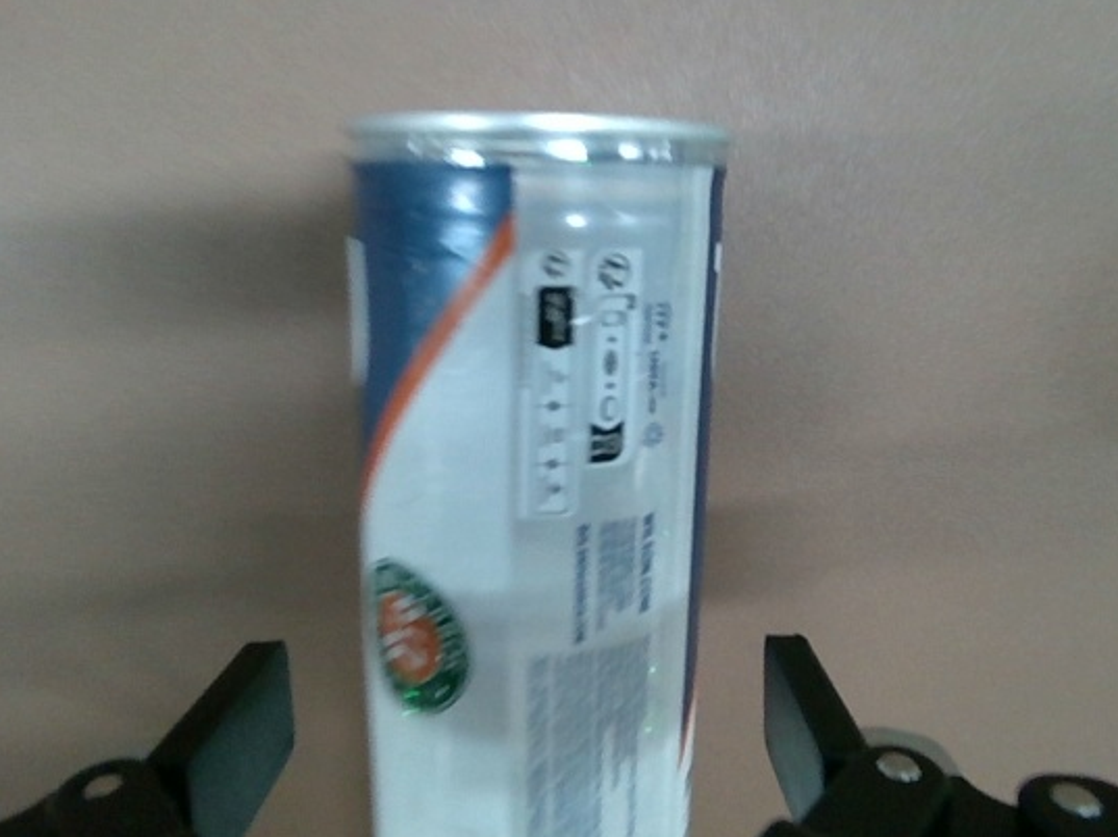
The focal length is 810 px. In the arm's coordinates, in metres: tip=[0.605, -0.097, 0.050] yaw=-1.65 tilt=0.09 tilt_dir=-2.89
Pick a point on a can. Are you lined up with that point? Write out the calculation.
Can: at (538, 250)
Where the gripper would land: (528, 652)
Offset right in the image: about 0.004 m
Offset up in the image: about 0.083 m
Image right, in the arm's axes = (cos(yaw), sin(yaw)) = (cos(-1.65), sin(-1.65)) = (-0.079, -0.997)
Image up, in the arm's axes = (-sin(yaw), cos(yaw)) = (0.997, -0.079)
Move = offset right * image right + offset up * image up = 0.004 * (-0.079, -0.997) + 0.083 * (0.997, -0.079) = (0.082, -0.011) m
New position = tip + move = (0.605, -0.097) + (0.082, -0.011) = (0.687, -0.108) m
Distance to move = sqrt(0.082^2 + (-0.011)^2) = 0.083 m
Lined up (within 0.02 m)? 0.083 >= 0.02, so no
